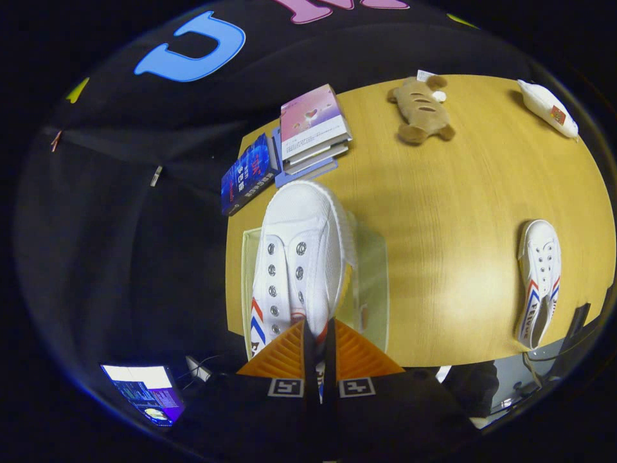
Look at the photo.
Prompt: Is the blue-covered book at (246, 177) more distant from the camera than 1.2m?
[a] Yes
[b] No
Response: [b] No

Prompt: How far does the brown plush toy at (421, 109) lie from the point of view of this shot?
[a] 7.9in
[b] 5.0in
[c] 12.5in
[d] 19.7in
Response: [c] 12.5in

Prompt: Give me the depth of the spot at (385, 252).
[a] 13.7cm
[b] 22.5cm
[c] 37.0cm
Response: [c] 37.0cm

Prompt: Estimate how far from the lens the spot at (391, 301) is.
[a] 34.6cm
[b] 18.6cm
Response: [a] 34.6cm

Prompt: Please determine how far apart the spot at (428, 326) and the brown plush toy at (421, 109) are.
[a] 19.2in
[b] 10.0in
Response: [a] 19.2in

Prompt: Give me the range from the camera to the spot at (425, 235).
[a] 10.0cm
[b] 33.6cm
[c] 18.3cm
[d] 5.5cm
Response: [b] 33.6cm

